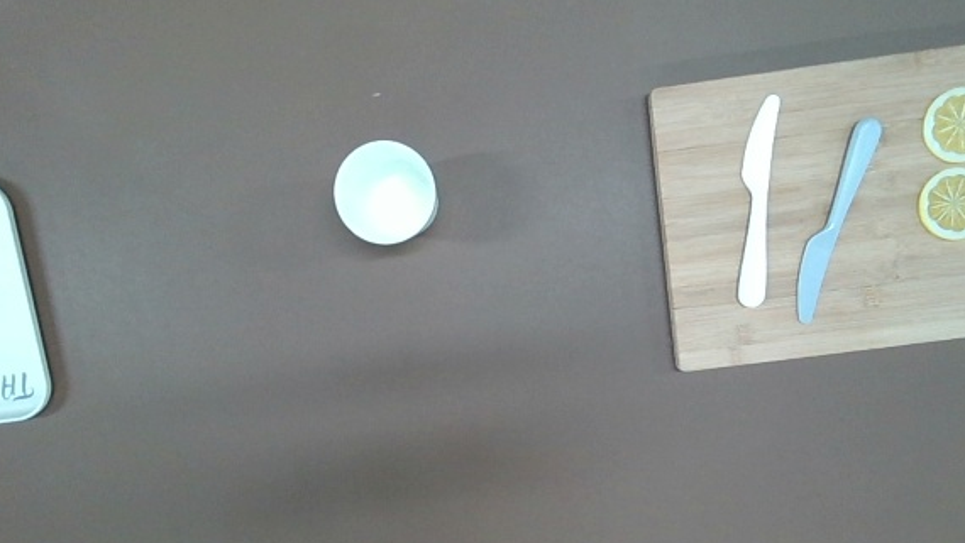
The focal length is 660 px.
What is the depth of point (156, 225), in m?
0.579
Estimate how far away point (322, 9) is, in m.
0.551
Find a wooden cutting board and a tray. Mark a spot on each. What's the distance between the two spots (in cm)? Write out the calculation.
Wooden cutting board: at (862, 225), depth ≈ 54.7 cm
Tray: at (5, 307), depth ≈ 59.0 cm
Difference in the image plane ≈ 75.8 cm
Depth difference = 59.0 − 54.7 = 4.3 cm
Distance = √(difference in the image plane² + depth difference²) = √(75.8² + 4.3²) = 75.9 cm
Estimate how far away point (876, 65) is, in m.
0.531
